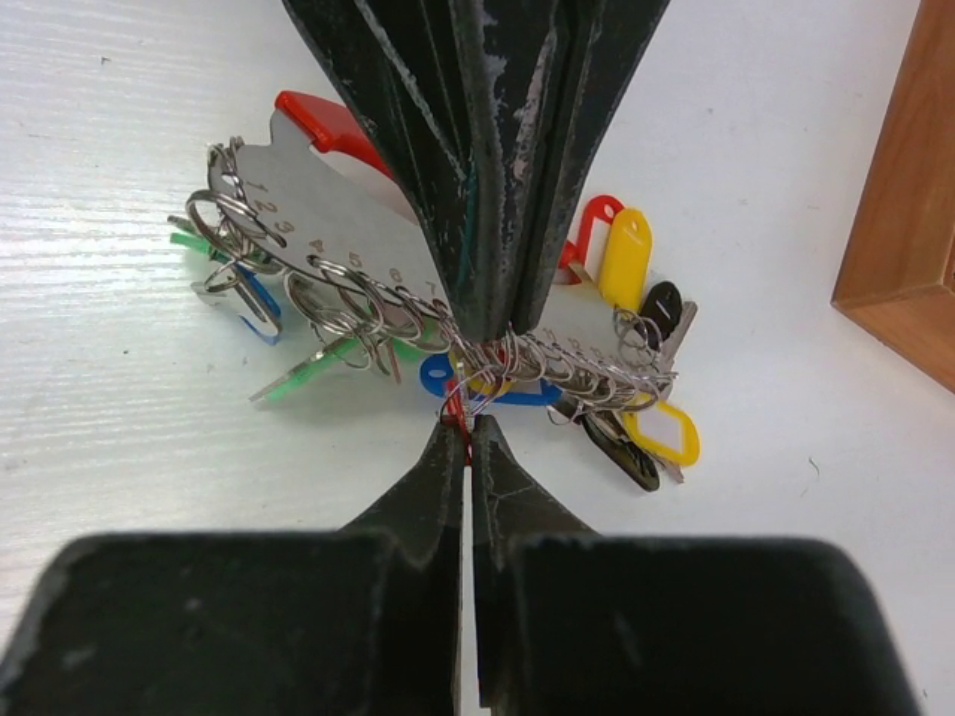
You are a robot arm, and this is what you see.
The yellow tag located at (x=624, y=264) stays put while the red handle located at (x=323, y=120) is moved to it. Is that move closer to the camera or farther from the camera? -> Farther.
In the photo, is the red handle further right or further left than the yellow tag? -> Left.
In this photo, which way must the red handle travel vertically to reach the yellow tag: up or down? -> Down.
